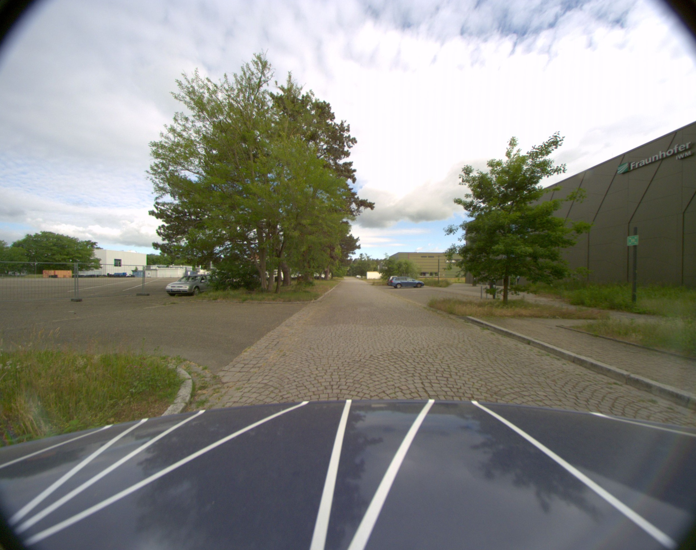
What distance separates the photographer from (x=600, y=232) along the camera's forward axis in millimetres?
18631

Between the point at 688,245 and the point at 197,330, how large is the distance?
81.2 feet

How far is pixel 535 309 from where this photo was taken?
394 inches

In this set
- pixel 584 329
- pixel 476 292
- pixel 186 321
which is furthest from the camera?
pixel 476 292

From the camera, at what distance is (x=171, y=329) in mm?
7257

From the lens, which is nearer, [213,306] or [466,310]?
[466,310]

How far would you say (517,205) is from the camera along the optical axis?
10919 millimetres

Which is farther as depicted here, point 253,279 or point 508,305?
point 253,279

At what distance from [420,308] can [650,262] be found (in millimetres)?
15911

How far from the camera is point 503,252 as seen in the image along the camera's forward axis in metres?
8.55

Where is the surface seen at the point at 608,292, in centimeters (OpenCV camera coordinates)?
(1295, 72, 1222)

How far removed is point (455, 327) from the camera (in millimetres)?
7967

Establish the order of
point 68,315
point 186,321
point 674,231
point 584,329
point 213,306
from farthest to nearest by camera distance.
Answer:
point 674,231 > point 213,306 > point 68,315 > point 186,321 > point 584,329

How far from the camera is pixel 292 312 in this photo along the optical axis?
1079cm

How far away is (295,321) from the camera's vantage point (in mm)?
8955

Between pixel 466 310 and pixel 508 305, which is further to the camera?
pixel 508 305

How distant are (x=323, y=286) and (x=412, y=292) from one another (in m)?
9.64

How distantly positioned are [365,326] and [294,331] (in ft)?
7.37

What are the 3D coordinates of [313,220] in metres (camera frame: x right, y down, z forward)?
(-1.77, -2.82, 12.06)

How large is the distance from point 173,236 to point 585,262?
3287 centimetres

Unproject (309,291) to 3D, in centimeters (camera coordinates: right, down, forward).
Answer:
(-334, 118, 2061)

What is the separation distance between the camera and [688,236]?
13861 millimetres

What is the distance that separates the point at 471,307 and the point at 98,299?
66.7ft
